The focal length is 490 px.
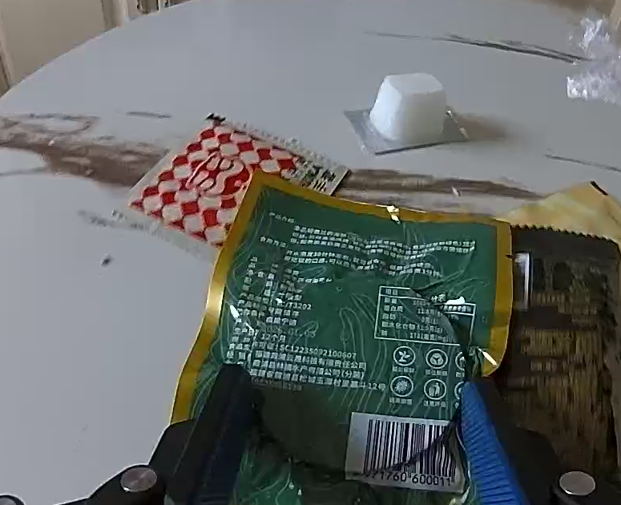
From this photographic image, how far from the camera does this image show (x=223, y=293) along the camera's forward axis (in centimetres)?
14.5

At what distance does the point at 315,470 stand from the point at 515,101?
220 mm

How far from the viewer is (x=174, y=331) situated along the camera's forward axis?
0.486ft

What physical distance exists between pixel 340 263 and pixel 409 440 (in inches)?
2.16

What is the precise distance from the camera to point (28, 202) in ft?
0.593

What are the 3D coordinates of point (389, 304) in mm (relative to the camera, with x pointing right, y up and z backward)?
(22, -14, -136)

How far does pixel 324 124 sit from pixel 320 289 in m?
0.104

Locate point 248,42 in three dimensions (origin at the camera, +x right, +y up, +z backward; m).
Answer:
(-0.037, 0.120, -0.271)

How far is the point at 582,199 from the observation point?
19.0cm

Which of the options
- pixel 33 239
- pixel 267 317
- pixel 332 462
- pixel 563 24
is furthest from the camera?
pixel 563 24

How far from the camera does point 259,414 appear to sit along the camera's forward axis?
12.2 cm

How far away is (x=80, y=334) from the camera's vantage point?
0.145 metres

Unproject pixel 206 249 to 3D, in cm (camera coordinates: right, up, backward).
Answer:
(-3.5, 0.1, -17.0)

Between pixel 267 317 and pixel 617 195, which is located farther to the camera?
pixel 617 195

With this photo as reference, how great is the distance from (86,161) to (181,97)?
0.192 ft

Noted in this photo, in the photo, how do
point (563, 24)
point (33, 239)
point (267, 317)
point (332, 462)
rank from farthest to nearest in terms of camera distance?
point (563, 24) > point (33, 239) > point (267, 317) > point (332, 462)

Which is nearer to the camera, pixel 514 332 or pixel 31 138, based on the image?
pixel 514 332

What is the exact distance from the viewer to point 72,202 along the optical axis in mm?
182

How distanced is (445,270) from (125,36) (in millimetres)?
243

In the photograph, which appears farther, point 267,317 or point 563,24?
point 563,24

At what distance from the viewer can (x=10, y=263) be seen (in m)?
0.161

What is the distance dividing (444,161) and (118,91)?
162 mm

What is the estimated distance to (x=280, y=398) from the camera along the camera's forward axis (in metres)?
0.124
